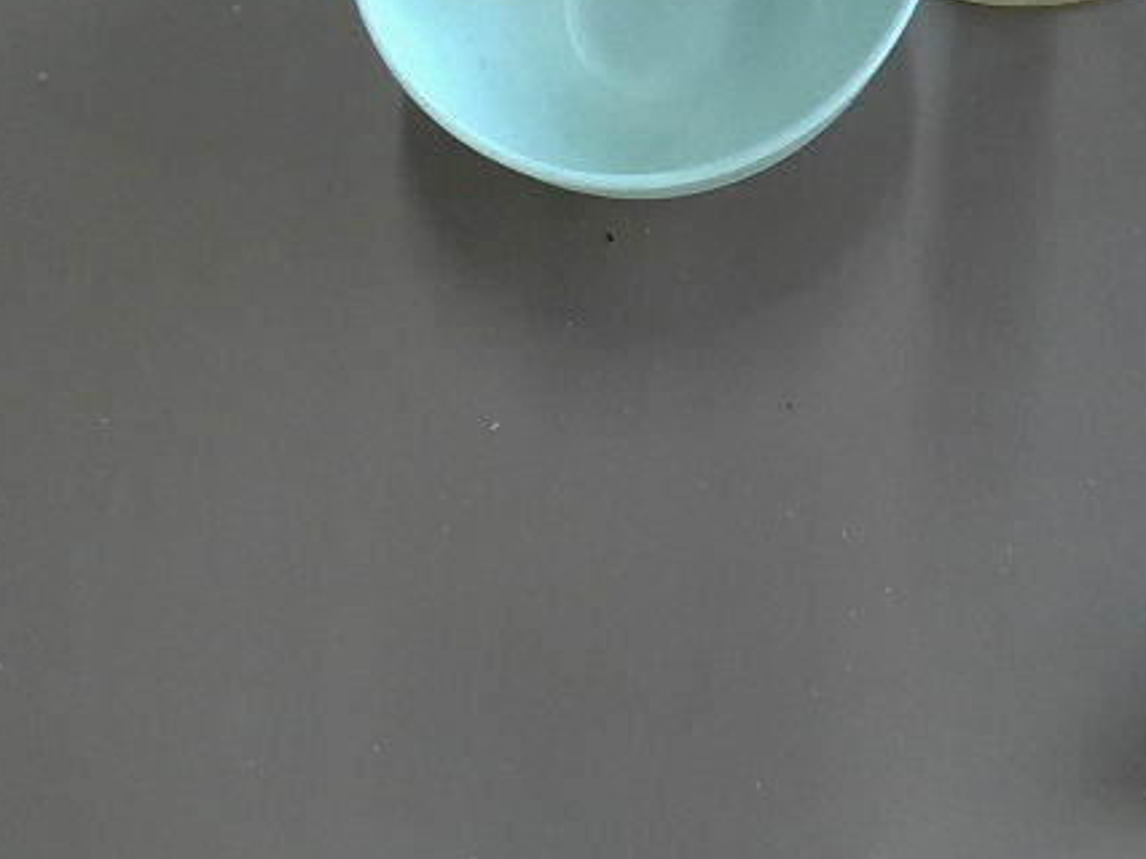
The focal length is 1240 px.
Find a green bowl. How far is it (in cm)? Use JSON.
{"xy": [621, 22], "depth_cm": 33.2}
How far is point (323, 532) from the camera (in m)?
0.34
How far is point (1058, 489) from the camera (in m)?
0.32
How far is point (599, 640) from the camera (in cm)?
32.7
